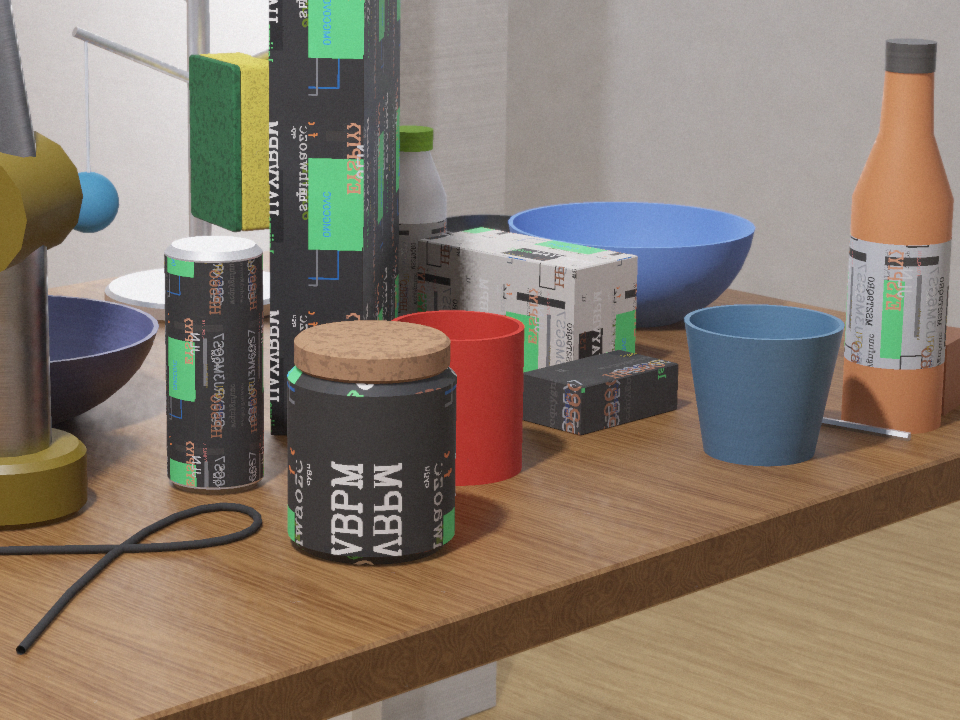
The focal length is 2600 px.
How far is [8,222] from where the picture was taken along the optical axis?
4.273ft

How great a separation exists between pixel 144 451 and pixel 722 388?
0.33 meters

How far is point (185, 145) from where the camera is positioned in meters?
2.80

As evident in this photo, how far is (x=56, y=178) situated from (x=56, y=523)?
180 millimetres

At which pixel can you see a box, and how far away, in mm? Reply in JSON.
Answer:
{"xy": [599, 392], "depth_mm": 1542}

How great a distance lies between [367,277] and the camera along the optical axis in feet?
5.01

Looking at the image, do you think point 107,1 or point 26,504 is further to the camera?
point 107,1

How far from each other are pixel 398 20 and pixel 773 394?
1.249 ft

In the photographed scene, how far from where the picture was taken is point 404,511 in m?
1.29

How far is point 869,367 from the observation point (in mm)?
1548

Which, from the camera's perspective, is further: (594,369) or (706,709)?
(706,709)

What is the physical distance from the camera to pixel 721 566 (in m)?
1.36

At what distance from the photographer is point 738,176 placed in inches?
172.89

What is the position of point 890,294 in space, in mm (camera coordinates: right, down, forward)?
(242, -39, 1532)

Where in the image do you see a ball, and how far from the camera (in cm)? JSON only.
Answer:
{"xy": [96, 203], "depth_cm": 178.9}

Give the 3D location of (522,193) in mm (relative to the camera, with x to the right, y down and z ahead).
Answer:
(72, -281, 4379)

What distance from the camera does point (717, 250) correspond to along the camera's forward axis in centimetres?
177.4

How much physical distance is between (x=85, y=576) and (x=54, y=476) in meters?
0.10

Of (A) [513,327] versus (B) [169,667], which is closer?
(B) [169,667]
